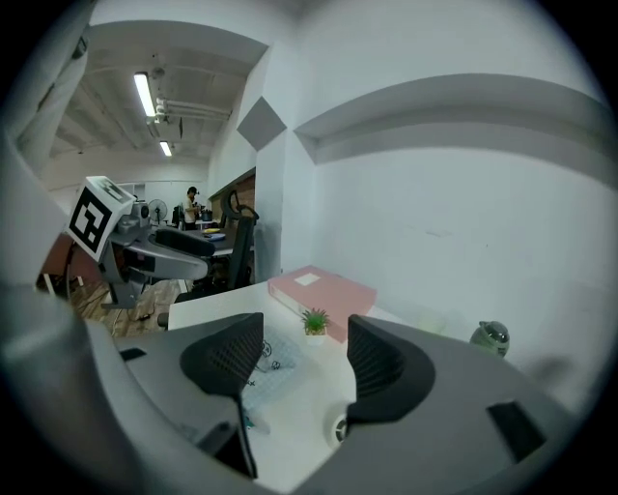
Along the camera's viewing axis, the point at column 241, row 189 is 180.3 centimetres out.
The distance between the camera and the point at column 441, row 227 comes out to 36.3 centimetres.
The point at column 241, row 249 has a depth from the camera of 62.3 centimetres.
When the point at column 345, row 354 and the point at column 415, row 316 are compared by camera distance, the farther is the point at column 415, row 316.
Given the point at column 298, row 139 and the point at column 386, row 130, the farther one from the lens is the point at column 298, row 139.
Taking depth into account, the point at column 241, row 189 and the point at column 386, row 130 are 184.6 centimetres apart.
